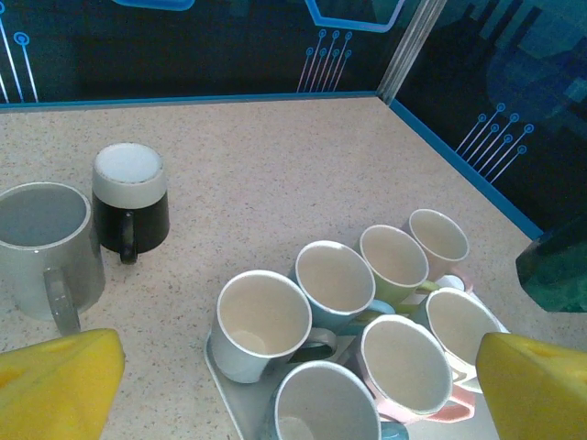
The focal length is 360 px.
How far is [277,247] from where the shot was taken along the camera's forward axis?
483 millimetres

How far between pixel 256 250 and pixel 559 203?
0.61m

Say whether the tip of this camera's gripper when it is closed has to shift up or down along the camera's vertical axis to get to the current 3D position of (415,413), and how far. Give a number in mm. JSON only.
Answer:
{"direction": "down", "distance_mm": 112}

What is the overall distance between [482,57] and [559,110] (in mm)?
193

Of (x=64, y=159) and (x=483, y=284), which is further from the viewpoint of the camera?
(x=483, y=284)

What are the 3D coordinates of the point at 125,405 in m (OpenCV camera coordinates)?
(-0.149, 0.165, 0.313)

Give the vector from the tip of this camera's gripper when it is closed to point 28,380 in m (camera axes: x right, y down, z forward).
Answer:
(-0.050, -0.004, -0.028)

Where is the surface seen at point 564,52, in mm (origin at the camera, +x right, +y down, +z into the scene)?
(487, -300, 636)

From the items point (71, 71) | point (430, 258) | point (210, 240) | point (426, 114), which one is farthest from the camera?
point (426, 114)

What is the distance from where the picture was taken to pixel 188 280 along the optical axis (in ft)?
1.35

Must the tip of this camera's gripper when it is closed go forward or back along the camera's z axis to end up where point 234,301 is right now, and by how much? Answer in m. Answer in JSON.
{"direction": "forward", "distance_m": 0.227}

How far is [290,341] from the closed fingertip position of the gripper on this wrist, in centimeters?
22.6

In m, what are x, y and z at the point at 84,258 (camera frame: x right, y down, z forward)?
(-0.183, 0.035, 0.310)

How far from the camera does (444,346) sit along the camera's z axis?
1.027 ft

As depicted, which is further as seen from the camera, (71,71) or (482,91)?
(482,91)

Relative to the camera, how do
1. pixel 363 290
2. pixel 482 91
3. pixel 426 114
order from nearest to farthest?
pixel 363 290 → pixel 482 91 → pixel 426 114

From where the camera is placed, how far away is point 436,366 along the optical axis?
30.7 centimetres

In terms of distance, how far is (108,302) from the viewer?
0.37m

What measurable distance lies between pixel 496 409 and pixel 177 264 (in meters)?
0.39

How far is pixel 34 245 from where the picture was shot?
27.1 cm

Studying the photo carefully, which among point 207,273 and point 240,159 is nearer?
point 207,273

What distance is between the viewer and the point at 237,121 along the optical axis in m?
0.65

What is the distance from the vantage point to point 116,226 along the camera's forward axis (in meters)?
0.38

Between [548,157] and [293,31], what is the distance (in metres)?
0.56

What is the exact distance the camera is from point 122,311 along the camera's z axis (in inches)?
14.43

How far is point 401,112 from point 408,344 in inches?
29.00

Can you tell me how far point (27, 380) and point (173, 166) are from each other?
1.619 feet
